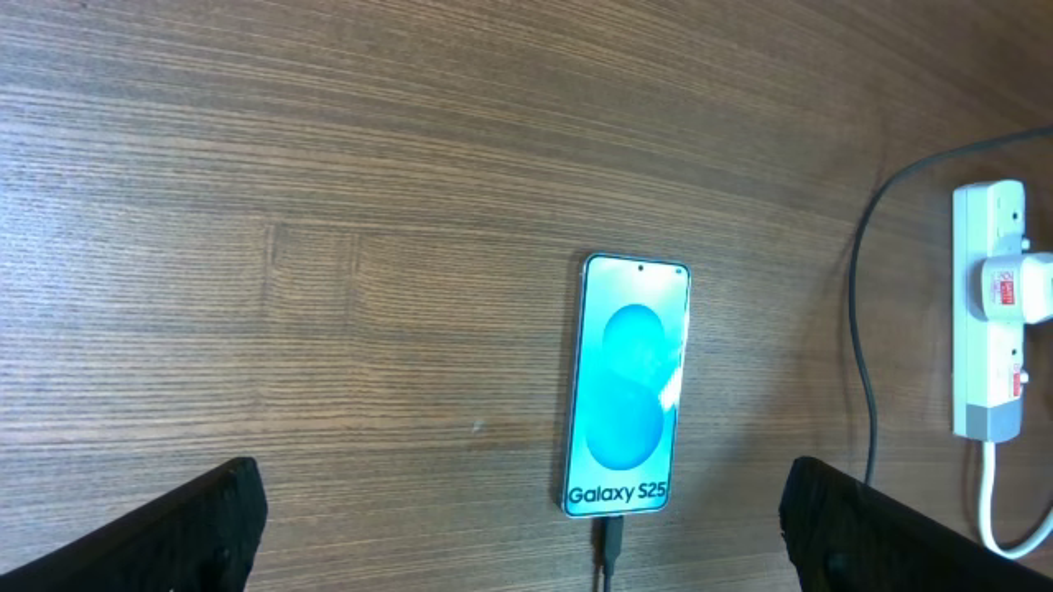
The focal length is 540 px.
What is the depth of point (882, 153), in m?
0.39
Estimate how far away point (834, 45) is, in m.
0.37
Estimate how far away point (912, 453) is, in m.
0.42
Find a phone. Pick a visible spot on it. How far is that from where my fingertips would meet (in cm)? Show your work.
Where the fingertips would meet: pixel (522, 486), depth ≈ 9.5 cm
Phone: pixel (634, 288), depth ≈ 30.0 cm
Ahead = object depth - fingertip depth = 30.0 - 9.5 = 20.5 cm
Right of the fingertips ≈ 6.1 cm
Down from the fingertips ≈ -3.9 cm
Straight-line distance = sqrt(ahead^2 + right^2 + down^2) = sqrt(20.5^2 + 6.1^2 + (-3.9)^2) = 21.7 cm
